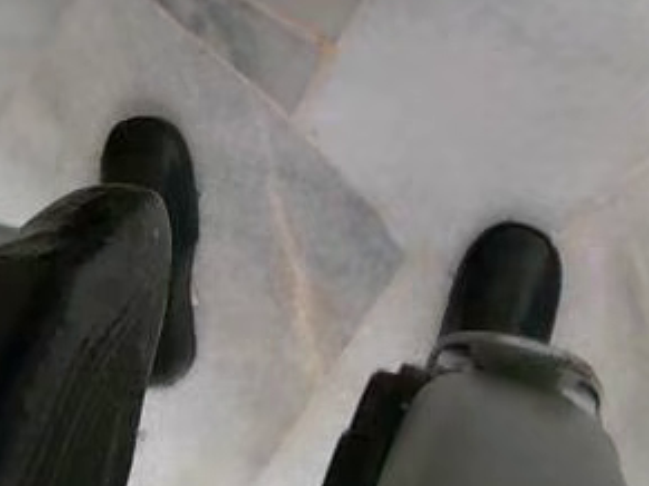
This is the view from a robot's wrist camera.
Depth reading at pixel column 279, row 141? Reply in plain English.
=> Pixel column 279, row 141 sits about 25.5 inches away.
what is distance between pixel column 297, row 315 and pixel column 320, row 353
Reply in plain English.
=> I'd say 1.2 inches.
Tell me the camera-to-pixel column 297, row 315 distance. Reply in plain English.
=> Looks like 26.0 inches.
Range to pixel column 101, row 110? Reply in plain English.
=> Pixel column 101, row 110 sits about 26.7 inches away.
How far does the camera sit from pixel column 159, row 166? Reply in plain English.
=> 24.9 inches.
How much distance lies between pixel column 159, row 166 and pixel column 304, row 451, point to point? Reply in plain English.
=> I'd say 9.2 inches.
